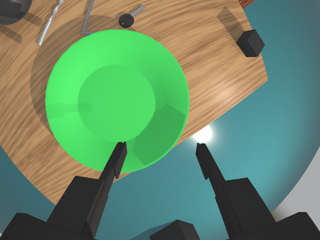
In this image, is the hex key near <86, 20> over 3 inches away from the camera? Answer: Yes
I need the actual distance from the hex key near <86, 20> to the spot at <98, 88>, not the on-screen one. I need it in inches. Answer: 3.7 inches
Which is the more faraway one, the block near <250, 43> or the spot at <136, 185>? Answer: The spot at <136, 185>
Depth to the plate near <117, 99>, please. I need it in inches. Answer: 6.9 inches
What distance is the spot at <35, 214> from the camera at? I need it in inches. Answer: 36.4 inches
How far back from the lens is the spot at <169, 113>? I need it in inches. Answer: 7.4 inches
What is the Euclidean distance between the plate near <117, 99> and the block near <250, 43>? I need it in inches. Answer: 8.3 inches
